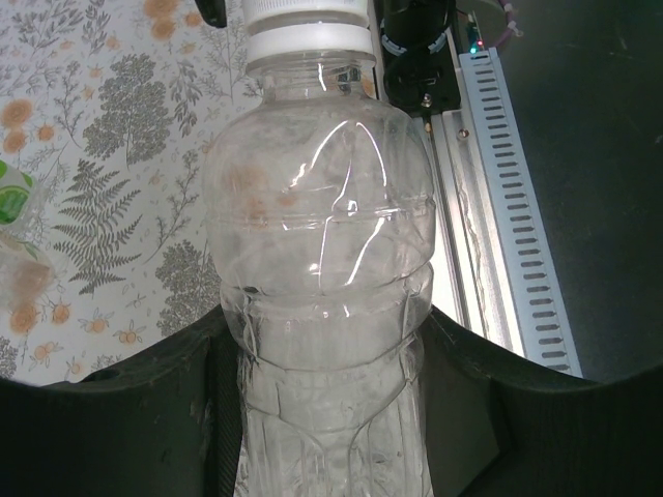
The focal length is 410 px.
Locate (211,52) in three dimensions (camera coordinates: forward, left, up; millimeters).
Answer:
(475, 137, 233)

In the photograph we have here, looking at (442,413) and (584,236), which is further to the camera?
(584,236)

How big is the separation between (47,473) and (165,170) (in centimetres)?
42.3

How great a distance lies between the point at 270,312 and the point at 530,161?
0.373m

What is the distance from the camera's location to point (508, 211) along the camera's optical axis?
1.225 feet

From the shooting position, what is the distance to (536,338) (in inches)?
13.25

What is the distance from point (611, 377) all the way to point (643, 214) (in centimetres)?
14.9

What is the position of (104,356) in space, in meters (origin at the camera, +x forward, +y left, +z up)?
(0.375, 0.208, -0.100)

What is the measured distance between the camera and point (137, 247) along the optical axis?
0.406 meters

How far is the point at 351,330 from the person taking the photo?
0.293ft

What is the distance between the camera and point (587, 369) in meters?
0.325

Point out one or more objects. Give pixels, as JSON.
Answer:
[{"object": "slotted cable duct", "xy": [518, 207]}]

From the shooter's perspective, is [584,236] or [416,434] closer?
[416,434]

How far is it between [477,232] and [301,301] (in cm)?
31.7

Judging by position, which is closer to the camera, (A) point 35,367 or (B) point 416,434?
(B) point 416,434

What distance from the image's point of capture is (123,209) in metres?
0.422

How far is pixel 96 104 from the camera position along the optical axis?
1.548ft

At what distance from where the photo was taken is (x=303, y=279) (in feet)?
0.291
